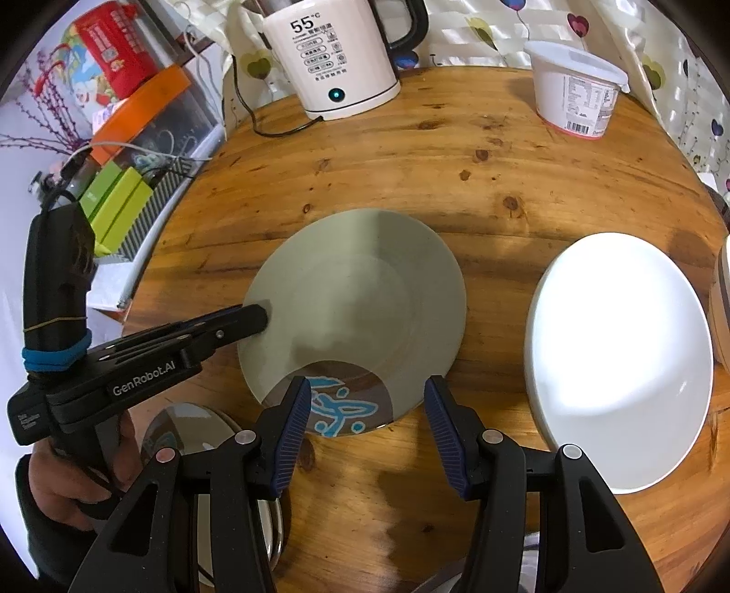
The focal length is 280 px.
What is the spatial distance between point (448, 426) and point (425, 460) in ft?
0.22

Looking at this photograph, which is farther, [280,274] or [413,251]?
[280,274]

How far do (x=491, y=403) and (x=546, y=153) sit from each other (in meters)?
0.23

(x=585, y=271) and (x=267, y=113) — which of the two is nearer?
(x=585, y=271)

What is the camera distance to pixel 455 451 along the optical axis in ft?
0.25

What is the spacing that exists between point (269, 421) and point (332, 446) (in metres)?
0.08

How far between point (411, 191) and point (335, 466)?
8.24 inches

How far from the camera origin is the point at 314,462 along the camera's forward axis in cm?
15.2

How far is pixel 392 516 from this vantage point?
4.97 inches

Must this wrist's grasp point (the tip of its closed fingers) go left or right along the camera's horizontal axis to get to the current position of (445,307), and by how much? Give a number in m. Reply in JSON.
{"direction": "right", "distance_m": 0.043}

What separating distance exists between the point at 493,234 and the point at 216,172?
0.40 metres

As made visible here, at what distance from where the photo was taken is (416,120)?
0.26 m

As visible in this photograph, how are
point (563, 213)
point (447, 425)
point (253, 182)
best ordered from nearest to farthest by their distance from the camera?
point (447, 425) < point (563, 213) < point (253, 182)

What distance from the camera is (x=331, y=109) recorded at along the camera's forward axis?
29.7cm

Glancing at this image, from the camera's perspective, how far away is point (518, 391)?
13.4cm

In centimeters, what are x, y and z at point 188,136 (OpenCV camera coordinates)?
(-39.7, -39.0, 45.0)

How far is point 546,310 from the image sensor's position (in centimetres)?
9.0

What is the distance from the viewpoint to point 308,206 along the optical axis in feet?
0.80

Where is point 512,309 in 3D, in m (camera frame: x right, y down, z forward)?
(0.089, 0.000, 0.153)

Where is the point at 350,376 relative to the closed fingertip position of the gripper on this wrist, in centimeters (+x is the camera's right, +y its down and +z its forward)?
(-0.9, 0.1, 2.7)

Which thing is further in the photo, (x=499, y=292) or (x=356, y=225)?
(x=356, y=225)

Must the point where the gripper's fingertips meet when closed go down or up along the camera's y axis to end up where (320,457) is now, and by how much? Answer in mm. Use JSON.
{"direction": "down", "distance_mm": 53}

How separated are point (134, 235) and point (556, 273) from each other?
1.790ft

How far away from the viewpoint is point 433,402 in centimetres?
10.3

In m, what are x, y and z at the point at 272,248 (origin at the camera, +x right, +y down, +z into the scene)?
(-0.081, -0.054, 0.234)

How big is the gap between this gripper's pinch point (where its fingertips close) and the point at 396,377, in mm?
22

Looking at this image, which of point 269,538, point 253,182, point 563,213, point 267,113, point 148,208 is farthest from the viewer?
point 267,113
